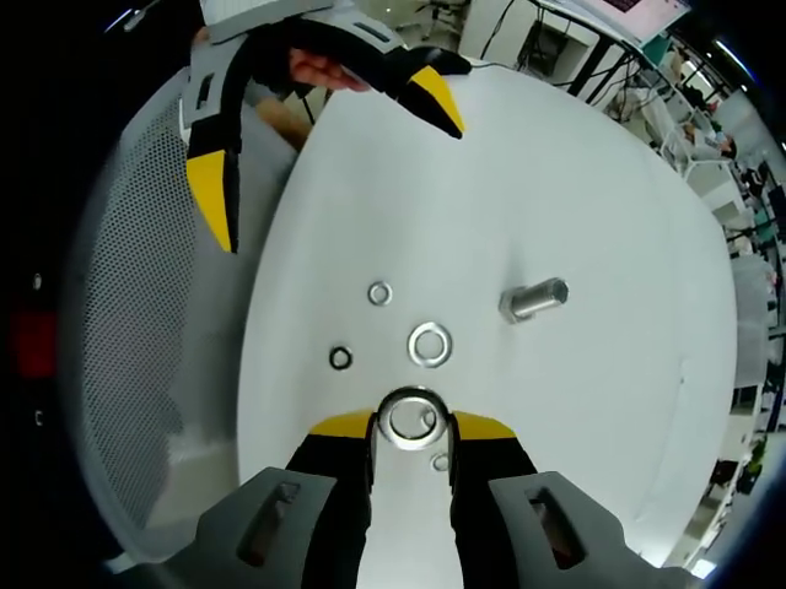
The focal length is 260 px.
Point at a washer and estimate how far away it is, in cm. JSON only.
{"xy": [432, 328], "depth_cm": 20.5}
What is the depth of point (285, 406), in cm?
18.8
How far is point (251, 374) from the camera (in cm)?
19.0
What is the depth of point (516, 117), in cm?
25.7
